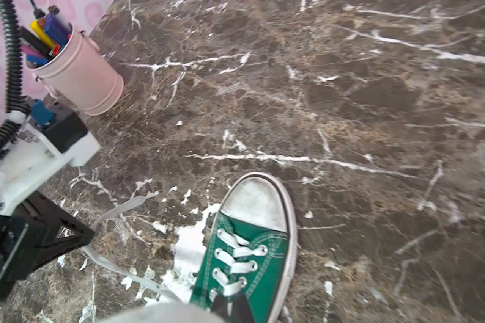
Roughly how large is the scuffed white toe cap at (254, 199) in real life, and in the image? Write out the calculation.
True size ≈ 5.9 cm
Endpoints: (229, 192), (284, 209)
Size in pixels = √((284 - 229)² + (209 - 192)²) = 58 px
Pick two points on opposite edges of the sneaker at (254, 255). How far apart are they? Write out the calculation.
True size ≈ 8.8 cm
Endpoints: (208, 241), (294, 267)
Size in pixels = √((294 - 208)² + (267 - 241)²) = 90 px
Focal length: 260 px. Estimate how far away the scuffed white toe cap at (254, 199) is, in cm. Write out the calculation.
Depth = focal length × true size / size in pixels = 260 × 5.9 / 58 = 26.4 cm
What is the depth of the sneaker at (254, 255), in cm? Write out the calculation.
Depth = focal length × true size / size in pixels = 260 × 8.8 / 90 = 25.4 cm
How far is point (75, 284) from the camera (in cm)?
34.3
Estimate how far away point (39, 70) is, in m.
0.376
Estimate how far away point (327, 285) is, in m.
0.249
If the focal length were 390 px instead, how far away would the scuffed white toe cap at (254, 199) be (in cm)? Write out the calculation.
Depth = focal length × true size / size in pixels = 390 × 5.9 / 58 = 39.7 cm
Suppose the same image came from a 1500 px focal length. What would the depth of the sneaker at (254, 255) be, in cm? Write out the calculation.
Depth = focal length × true size / size in pixels = 1500 × 8.8 / 90 = 146.7 cm
